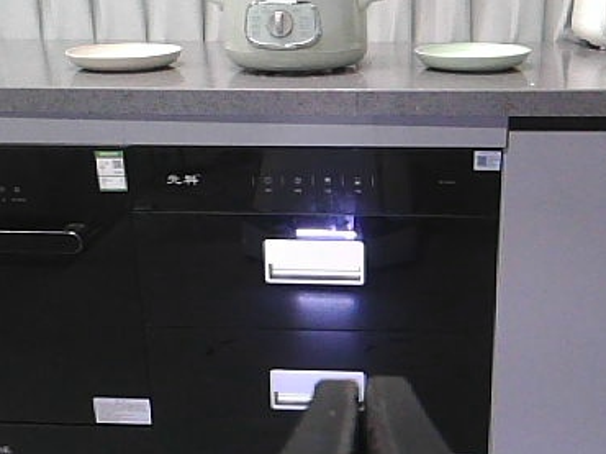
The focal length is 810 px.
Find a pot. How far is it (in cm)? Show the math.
Pixel: (310, 30)
Endpoints: (223, 28), (366, 28)
Size in pixels = 366 − 223 = 143 px
True size ≈ 23.4 cm
Depth = focal length × true size ÷ size in pixels = 810 × 23.4 ÷ 143 = 132.5 cm
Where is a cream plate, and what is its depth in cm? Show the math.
Pixel: (113, 56)
Endpoints: (69, 57), (176, 57)
Size in pixels = 176 − 69 = 107 px
True size ≈ 17.3 cm
Depth = focal length × true size ÷ size in pixels = 810 × 17.3 ÷ 107 = 131.0 cm
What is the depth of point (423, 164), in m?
1.247
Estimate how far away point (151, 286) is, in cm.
135.4
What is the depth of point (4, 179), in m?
1.304
